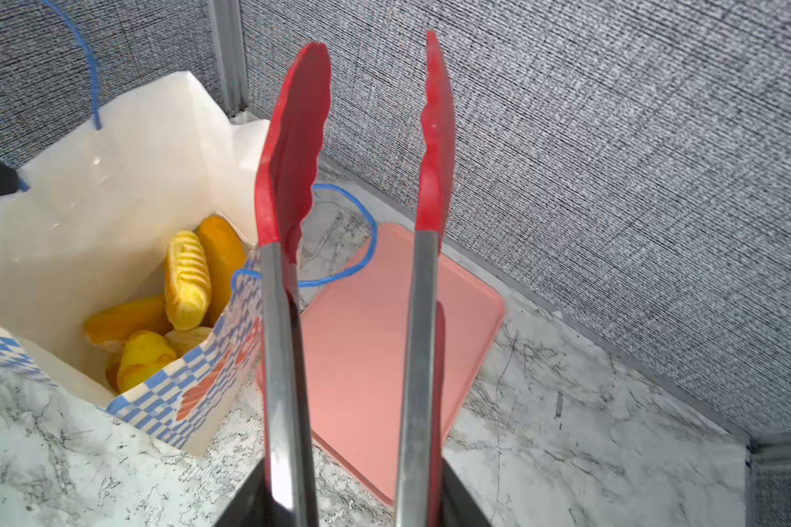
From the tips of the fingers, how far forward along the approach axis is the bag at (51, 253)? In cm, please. 21.1cm.
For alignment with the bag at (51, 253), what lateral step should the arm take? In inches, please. 10.2in to the left.
